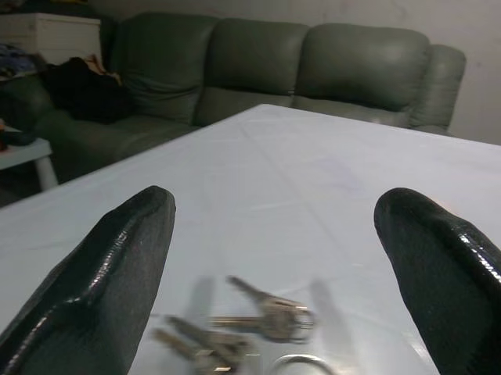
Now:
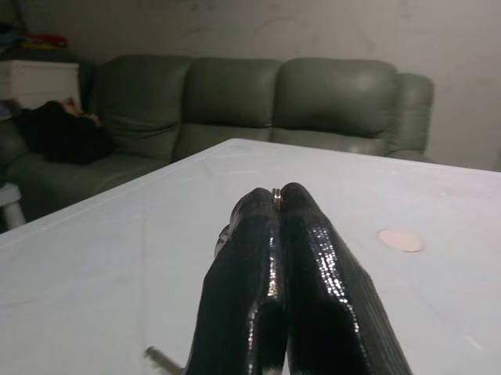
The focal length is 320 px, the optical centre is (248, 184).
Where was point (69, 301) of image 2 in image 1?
hidden
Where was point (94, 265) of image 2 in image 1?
hidden
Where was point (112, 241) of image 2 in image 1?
[178, 193]
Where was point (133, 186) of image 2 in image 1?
[182, 145]
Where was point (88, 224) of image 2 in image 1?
[152, 177]
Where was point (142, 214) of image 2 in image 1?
[198, 171]
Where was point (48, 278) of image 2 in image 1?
hidden
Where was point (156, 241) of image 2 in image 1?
[217, 195]
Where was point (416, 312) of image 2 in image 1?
hidden
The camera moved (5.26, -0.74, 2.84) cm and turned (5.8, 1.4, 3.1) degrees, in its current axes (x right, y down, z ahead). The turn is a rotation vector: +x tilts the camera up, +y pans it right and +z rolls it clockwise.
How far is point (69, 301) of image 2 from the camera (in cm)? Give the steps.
Match in image 1: hidden, so can't triangulate
Depth by eye ≈ 23.7 cm
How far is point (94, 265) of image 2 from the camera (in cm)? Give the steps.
Match in image 1: hidden, so can't triangulate
Depth by eye ≈ 28.1 cm
